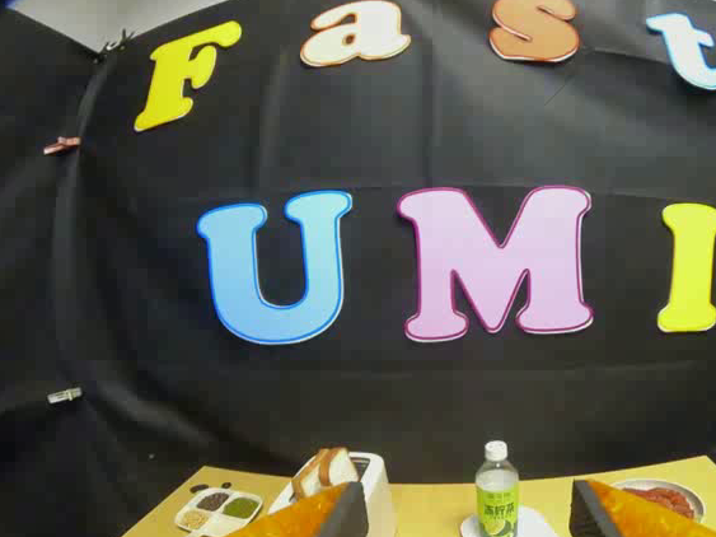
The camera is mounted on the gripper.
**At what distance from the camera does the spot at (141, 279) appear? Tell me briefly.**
About 92.1 centimetres from the camera.

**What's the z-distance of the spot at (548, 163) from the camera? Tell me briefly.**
It's about 71.5 centimetres away.

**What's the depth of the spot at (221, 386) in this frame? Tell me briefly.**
It's roughly 86.7 centimetres from the lens.

